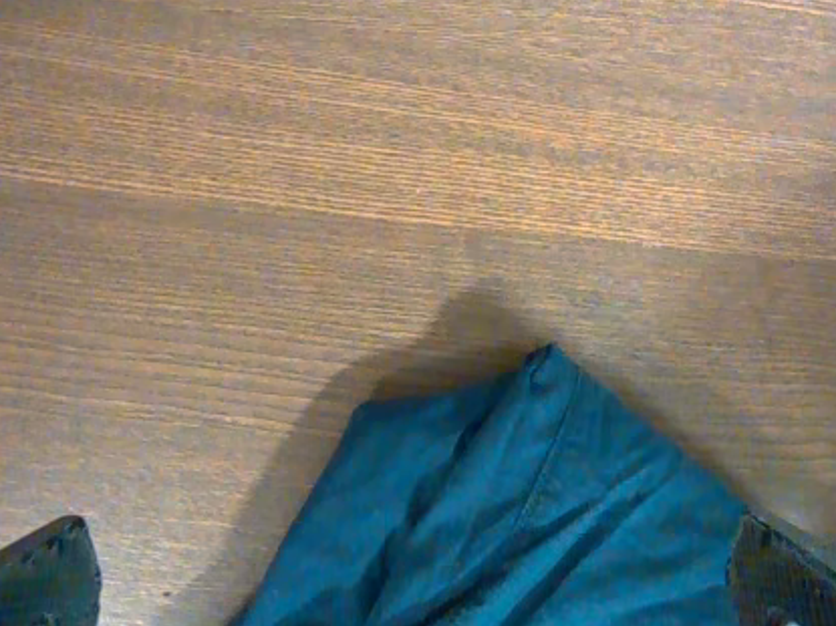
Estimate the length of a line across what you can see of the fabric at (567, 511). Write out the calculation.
Real size ≈ 20.4 cm
Opposite edges: (301, 514), (742, 510)
Size in pixels = sqrt((742 - 301)^2 + (514 - 510)^2) = 441 px
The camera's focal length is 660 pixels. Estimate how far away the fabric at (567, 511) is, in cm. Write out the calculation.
Distance = focal length * real size / size in pixels = 660 * 20.4 / 441 = 30.5 cm
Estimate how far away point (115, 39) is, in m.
0.30
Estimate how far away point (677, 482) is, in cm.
30.1
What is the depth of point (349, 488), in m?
0.29
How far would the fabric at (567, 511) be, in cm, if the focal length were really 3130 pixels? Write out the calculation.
Distance = focal length * real size / size in pixels = 3130 * 20.4 / 441 = 144.8 cm
